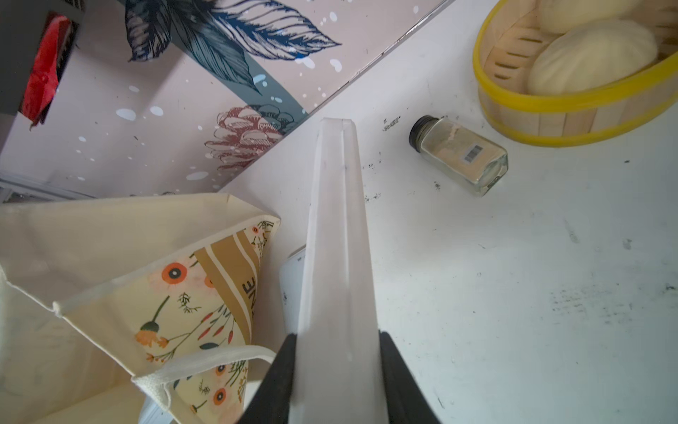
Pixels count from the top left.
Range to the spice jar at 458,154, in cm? Approximately 25.4 cm.
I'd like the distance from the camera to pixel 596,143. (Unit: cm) Approximately 22.4 cm.
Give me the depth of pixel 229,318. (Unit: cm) Approximately 30.0 cm.
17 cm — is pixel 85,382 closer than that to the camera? No.
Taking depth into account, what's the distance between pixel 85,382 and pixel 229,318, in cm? Approximately 21.0 cm.
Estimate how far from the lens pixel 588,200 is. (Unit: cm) Approximately 21.5 cm.
